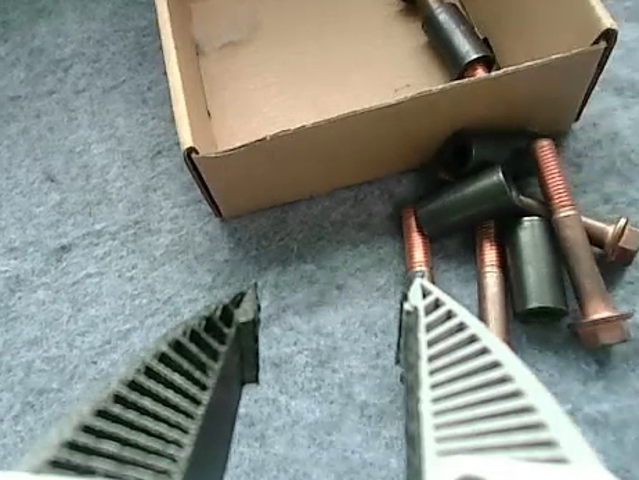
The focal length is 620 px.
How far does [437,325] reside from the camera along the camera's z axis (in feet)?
0.326

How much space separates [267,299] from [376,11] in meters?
0.148

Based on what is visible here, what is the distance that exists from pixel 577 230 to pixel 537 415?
142 millimetres

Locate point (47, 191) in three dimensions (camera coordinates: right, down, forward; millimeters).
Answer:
(-119, -21, 269)

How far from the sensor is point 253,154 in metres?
0.213

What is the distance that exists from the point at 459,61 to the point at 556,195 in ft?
0.232

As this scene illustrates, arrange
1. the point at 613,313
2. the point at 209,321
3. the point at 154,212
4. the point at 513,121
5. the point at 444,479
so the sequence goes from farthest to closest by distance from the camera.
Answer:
the point at 154,212 → the point at 513,121 → the point at 613,313 → the point at 209,321 → the point at 444,479

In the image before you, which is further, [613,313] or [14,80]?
[14,80]

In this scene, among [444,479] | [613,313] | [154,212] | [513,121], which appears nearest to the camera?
[444,479]

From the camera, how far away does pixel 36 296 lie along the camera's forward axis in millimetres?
248

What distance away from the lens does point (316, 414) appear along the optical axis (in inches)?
8.53

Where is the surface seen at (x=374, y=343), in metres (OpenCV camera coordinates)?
(0.019, 0.037, 0.225)

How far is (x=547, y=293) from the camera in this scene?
0.688 ft

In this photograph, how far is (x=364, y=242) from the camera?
0.791ft

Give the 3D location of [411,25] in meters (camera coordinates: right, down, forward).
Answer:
(0.042, -0.098, 0.284)

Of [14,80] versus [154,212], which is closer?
[154,212]

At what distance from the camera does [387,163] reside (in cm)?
24.2

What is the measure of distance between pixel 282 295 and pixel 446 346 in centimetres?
14.4

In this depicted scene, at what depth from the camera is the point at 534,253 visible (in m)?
0.217

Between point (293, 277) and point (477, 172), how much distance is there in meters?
0.078

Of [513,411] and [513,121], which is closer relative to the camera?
[513,411]

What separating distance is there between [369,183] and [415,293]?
148 mm

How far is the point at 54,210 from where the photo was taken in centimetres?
26.4
